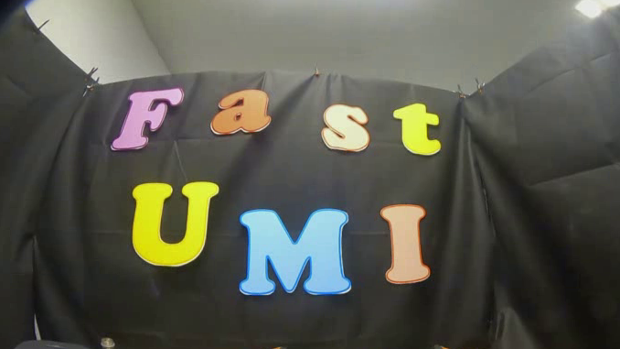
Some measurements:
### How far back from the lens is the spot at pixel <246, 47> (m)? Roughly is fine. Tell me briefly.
Roughly 2.9 m.

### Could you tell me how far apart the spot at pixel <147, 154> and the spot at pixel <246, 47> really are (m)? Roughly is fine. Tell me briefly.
About 2.3 m.

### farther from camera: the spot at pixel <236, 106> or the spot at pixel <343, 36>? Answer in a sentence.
The spot at pixel <343, 36> is deeper.

